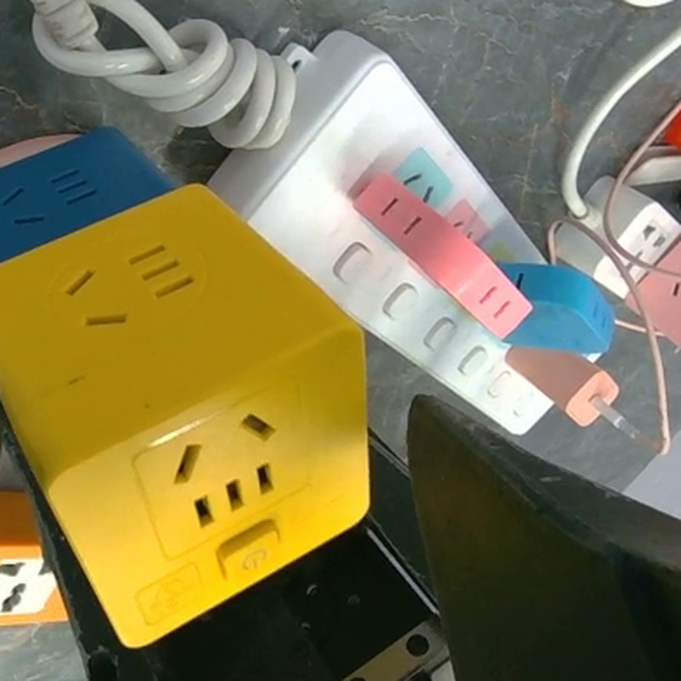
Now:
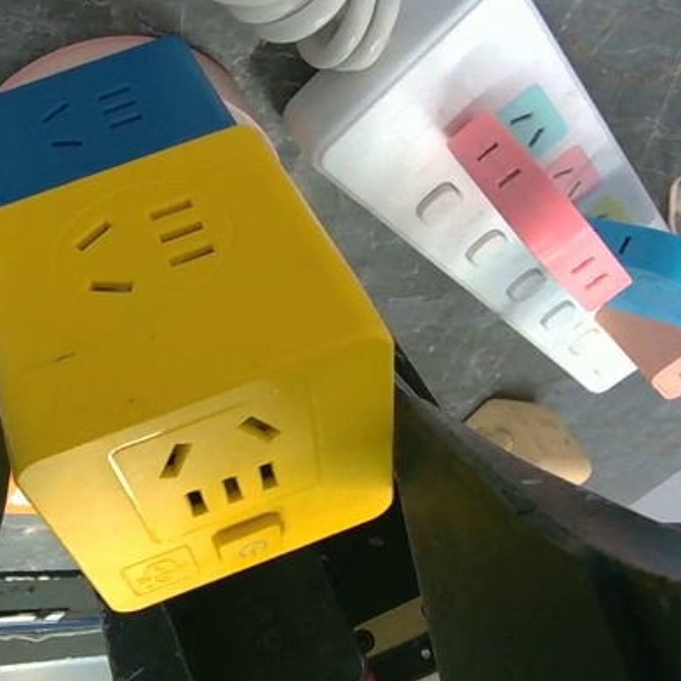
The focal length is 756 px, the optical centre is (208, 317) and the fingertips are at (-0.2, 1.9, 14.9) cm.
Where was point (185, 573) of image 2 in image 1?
[192, 596]
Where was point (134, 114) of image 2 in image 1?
[88, 190]
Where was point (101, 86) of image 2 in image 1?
[51, 172]
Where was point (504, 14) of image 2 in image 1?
[384, 89]
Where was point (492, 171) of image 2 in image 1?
[396, 222]
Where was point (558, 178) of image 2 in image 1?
[453, 227]
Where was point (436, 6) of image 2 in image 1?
[326, 86]
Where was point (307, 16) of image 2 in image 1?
[217, 101]
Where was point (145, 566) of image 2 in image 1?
[157, 589]
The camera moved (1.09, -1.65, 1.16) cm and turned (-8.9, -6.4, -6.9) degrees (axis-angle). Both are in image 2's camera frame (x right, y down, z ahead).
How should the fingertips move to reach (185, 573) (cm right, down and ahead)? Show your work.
In image 1: (192, 596)
Lens distortion: small
Corrected for the turn = (192, 596) rotated by (8.9, 6.4, 6.9) degrees = (250, 471)
Shift in y = 471 - 573 = -102 px
Pixels from centre = 471 - 317 = 154 px
Depth = (focal length * move down - pixels from centre * move ahead) / shift = (756 * (-1.65) - 154 * 1.16) / (-102) = (-1247.4 - 178.64) / (-102) = -1426.04 / (-102) = 14.0 cm
Right of the camera = (x - centre x) * depth / focal length = (185 - 208) * 14.0 / 756 = -0.4 cm
Down from the camera = (y - centre y) * depth / focal length = (573 - 317) * 14.0 / 756 = 4.7 cm
From the fingertips = (right, down, depth) - fingertips = (-0.4, 4.7, 14.0) - (-0.2, 1.9, 14.9) = (-0.2, 2.8, -0.9) cm
Is that point where the fingertips would close? maybe
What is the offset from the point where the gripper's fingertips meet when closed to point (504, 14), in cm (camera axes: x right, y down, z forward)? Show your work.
In image 1: (384, 89)
Lens distortion: small
Corrected for the turn = (384, 89) rotated by (8.9, 6.4, 6.9) degrees = (526, -26)
Shift in y = -26 - 14 = -40 px
Pixels from centre = -26 - 317 = -343 px
Depth = (focal length * move down - pixels from centre * move ahead) / shift = (756 * (-1.65) - (-343) * 1.16) / (-40) = (-1247.4 - (-397.88)) / (-40) = -849.52 / (-40) = 21.2 cm
Right of the camera = (x - centre x) * depth / focal length = (504 - 208) * 21.2 / 756 = 8.3 cm
Down from the camera = (y - centre y) * depth / focal length = (14 - 317) * 21.2 / 756 = -8.5 cm
From the fingertips = (right, down, depth) - fingertips = (8.3, -8.5, 21.2) - (-0.2, 1.9, 14.9) = (8.5, -10.4, 6.3) cm
Is that point where the fingertips would close? no
